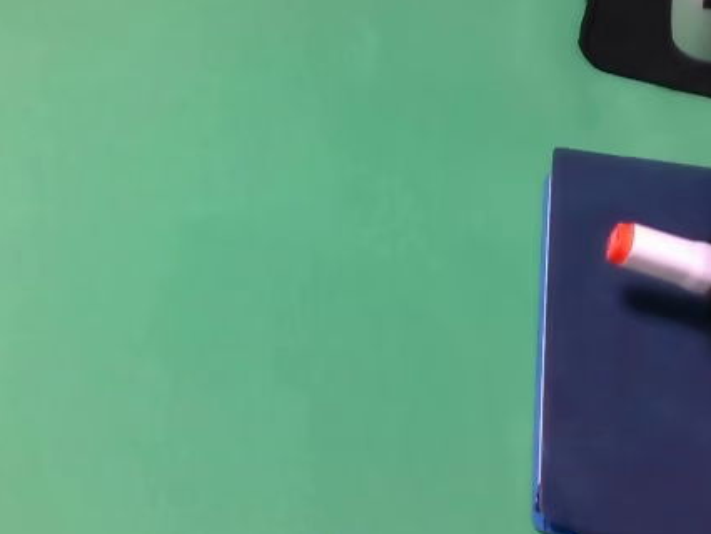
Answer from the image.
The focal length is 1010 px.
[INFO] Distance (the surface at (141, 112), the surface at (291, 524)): 7.6 in.
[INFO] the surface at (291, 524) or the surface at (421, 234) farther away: The surface at (421, 234).
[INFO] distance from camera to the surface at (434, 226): 16.4 in.
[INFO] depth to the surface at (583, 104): 17.8 in.
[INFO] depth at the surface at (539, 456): 14.4 in.
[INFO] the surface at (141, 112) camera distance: 17.3 in.
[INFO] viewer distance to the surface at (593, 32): 18.6 in.
